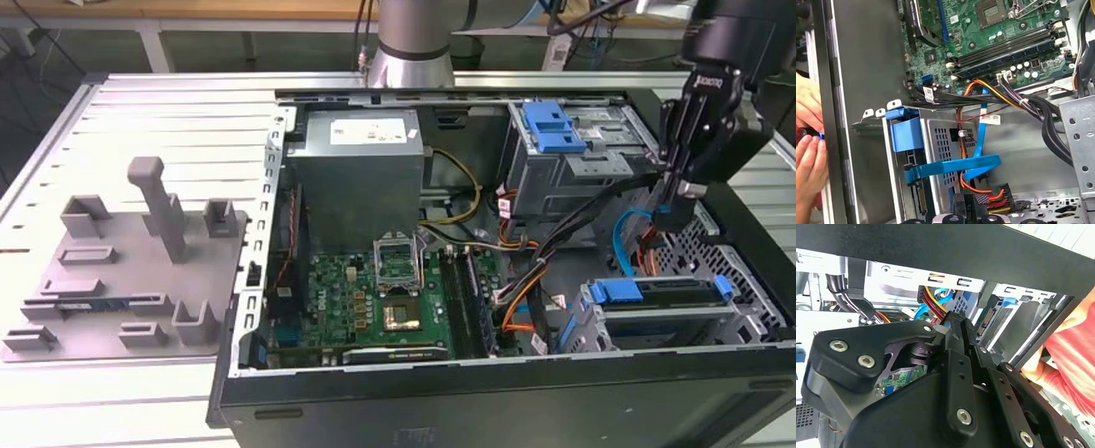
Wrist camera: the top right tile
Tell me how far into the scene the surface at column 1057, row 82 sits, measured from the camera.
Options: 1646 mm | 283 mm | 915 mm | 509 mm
283 mm
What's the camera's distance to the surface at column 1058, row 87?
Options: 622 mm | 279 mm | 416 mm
279 mm
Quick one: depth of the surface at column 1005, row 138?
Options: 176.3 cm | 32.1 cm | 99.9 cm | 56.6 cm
32.1 cm
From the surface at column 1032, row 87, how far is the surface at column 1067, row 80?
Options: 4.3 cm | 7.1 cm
4.3 cm
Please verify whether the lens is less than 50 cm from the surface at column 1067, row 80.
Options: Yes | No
Yes
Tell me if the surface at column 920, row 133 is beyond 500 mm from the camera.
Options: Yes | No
No
